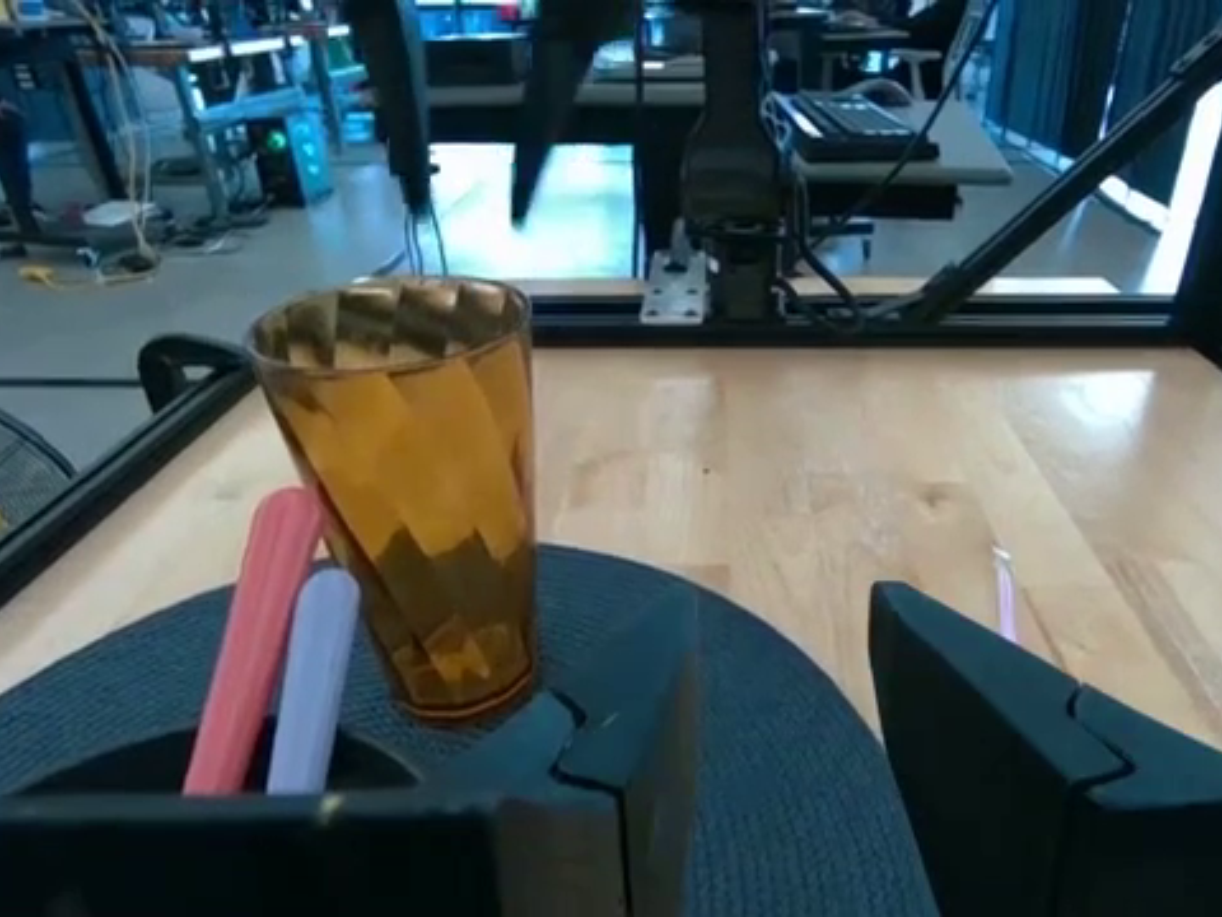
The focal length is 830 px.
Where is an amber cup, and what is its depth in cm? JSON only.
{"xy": [380, 416], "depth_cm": 24.5}
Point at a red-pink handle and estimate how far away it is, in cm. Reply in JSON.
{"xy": [283, 533], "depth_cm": 24.0}
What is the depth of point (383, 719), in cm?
32.6
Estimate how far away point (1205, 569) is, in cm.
40.9
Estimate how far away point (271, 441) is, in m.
0.527
